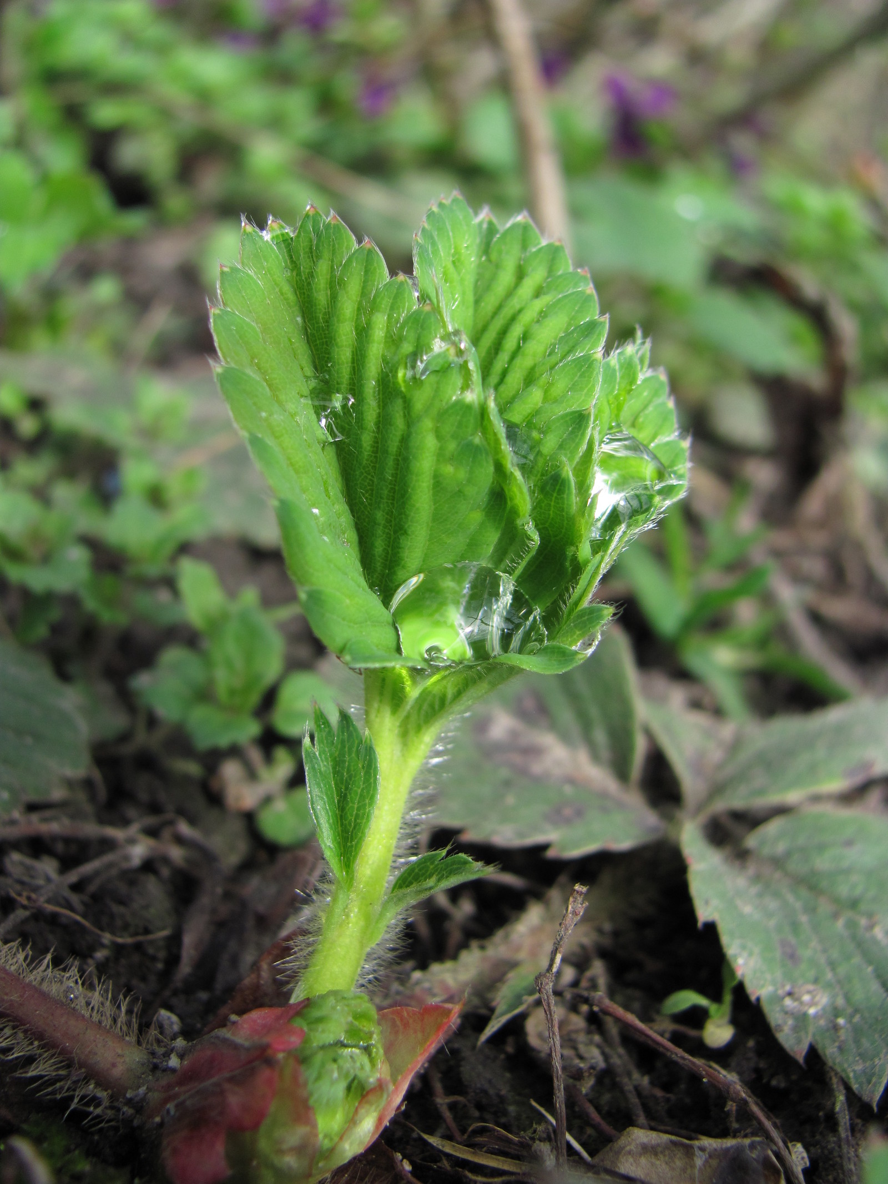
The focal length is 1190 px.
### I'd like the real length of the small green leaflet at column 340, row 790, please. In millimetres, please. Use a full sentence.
Tip to tip, the small green leaflet at column 340, row 790 measures about 11 mm.

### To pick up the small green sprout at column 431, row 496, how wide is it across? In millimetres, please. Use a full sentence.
The real width of the small green sprout at column 431, row 496 is roughly 25 mm.

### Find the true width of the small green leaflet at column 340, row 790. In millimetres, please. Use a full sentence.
The breadth of the small green leaflet at column 340, row 790 is about 4 mm.

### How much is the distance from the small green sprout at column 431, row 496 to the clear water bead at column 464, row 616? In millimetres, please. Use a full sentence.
The Euclidean distance from the small green sprout at column 431, row 496 to the clear water bead at column 464, row 616 measures 8 mm.

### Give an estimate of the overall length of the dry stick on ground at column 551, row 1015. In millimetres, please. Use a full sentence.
End to end, the dry stick on ground at column 551, row 1015 spans about 20 mm.

